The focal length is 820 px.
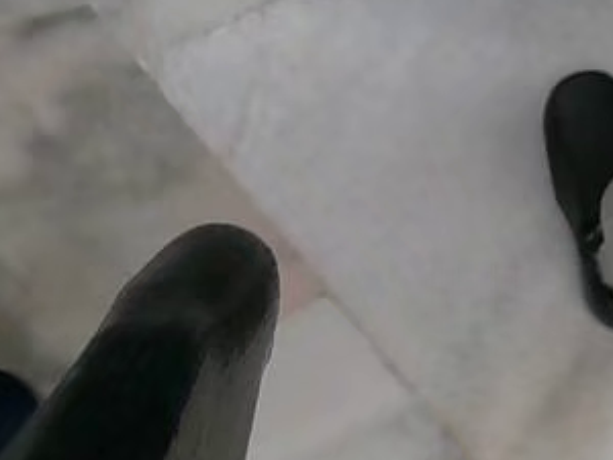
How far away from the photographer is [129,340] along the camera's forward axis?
7.3 centimetres

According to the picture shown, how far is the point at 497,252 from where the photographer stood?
1.965 ft

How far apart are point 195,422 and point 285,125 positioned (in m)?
0.544

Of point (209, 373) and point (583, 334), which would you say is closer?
point (209, 373)

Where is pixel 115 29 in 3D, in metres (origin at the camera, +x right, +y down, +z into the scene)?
(-0.135, -0.145, 0.622)

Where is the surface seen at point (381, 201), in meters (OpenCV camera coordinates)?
(0.057, -0.021, 0.611)

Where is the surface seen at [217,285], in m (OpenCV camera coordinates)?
(-0.009, 0.006, 0.086)

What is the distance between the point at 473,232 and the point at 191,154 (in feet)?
0.707

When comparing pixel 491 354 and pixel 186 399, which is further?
pixel 491 354

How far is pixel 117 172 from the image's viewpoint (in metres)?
0.643

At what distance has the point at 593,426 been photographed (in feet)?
1.978

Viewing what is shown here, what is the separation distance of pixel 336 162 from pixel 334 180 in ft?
0.045

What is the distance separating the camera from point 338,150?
0.605 m

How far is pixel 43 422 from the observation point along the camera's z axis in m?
0.066

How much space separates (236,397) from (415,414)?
0.568 metres

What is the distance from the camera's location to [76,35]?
2.082ft

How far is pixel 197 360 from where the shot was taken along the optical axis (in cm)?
7.2

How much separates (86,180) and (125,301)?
1.935 feet

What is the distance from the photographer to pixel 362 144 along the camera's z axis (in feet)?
1.983

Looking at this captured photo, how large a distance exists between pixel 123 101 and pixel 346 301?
0.222 metres

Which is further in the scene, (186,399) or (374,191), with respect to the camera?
(374,191)
